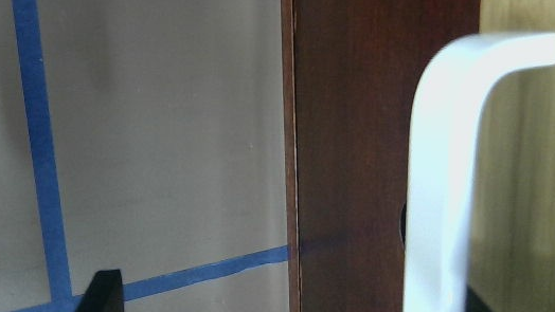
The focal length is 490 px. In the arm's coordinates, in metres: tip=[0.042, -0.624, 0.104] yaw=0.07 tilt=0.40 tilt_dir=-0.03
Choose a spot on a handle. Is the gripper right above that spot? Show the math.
Handle: pixel (457, 81)
Where the gripper would land: (176, 184)
Gap right in the picture ≈ 0.031 m
Gap up in the picture ≈ 0.067 m
Picture right, in the arm's axes = (cos(yaw), sin(yaw)) = (cos(0.07), sin(0.07)) = (0.998, 0.070)
Picture up, in the arm's axes = (-sin(yaw), cos(yaw)) = (-0.070, 0.998)
Move = gap right × picture right + gap up × picture up = 0.031 × (0.998, 0.070) + 0.067 × (-0.070, 0.998) = (0.026, 0.069) m
New position = tip + move = (0.042, -0.624) + (0.026, 0.069) = (0.068, -0.555) m
Distance to move = √(0.026² + 0.069²) = 0.074 m
Lined up (within 0.02 m)? 0.074 ≥ 0.02, so no
